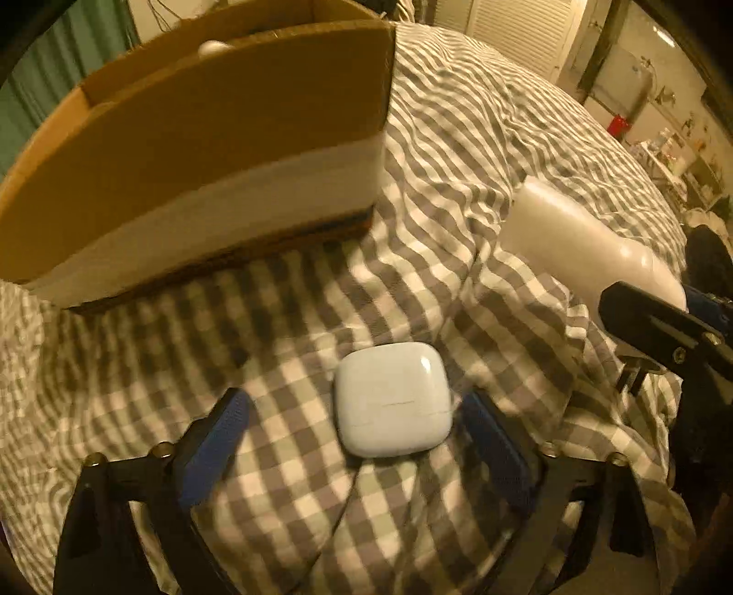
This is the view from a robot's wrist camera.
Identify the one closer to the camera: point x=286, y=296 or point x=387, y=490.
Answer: point x=387, y=490
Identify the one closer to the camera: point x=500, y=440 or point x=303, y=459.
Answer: point x=500, y=440
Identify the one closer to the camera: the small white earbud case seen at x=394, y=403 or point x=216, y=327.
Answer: small white earbud case seen at x=394, y=403
